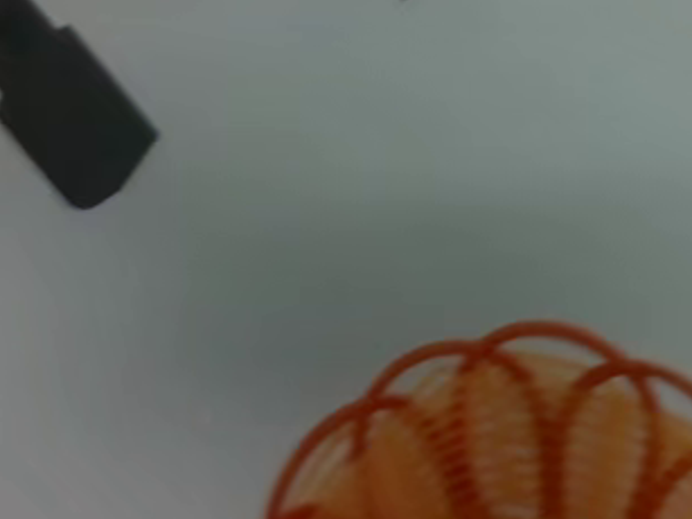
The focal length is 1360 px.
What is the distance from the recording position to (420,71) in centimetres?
35.9

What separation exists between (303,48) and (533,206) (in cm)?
7.4

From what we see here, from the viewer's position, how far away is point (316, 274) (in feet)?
1.08

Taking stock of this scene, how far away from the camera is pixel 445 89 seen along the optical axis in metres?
0.36

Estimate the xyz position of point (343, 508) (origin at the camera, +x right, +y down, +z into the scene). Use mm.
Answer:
(0, 50, 274)

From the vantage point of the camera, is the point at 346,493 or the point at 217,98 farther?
the point at 217,98

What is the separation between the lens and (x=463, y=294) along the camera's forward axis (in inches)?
12.98

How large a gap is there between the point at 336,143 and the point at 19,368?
3.73 inches

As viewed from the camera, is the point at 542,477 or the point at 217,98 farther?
the point at 217,98

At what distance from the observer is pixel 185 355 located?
319 mm

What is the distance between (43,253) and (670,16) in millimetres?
178

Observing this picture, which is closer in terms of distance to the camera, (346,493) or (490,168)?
(346,493)

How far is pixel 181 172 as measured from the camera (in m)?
0.34

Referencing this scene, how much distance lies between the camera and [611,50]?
36.5 centimetres

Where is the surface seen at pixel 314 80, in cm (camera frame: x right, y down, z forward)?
(-0.8, -4.6, 35.6)

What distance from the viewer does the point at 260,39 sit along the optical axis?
1.184ft

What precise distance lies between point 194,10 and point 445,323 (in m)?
0.11

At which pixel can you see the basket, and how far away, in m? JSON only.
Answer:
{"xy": [402, 407], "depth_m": 0.277}
